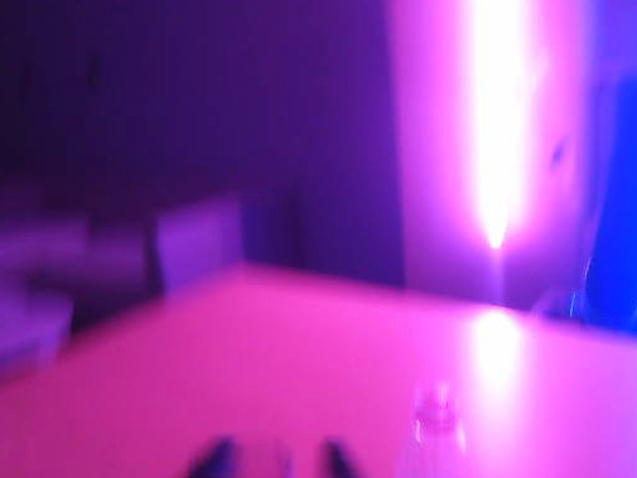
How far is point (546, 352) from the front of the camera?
86.4 cm

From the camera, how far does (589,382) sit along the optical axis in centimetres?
78.0

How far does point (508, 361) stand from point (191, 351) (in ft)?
1.60

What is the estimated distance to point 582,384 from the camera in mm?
777

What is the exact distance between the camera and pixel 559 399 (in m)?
0.75

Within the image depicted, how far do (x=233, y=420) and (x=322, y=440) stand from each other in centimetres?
12.4

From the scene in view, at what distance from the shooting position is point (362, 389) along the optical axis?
792 mm

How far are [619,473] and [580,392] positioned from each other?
0.16 m

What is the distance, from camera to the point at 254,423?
73.2cm

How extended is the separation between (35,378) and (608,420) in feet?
2.59

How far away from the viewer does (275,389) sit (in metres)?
0.80

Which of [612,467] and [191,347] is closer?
[612,467]

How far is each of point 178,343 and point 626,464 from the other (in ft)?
2.15

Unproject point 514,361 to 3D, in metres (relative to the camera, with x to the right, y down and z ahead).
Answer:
(0.288, 0.180, 0.841)

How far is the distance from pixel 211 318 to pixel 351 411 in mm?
381

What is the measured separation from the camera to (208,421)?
2.427 feet

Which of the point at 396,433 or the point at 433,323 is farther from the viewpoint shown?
the point at 433,323

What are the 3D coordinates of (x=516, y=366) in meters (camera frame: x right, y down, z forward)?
(0.288, 0.185, 0.829)

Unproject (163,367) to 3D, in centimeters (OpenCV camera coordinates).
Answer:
(-23.3, 19.4, 87.5)

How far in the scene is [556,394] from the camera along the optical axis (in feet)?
2.49
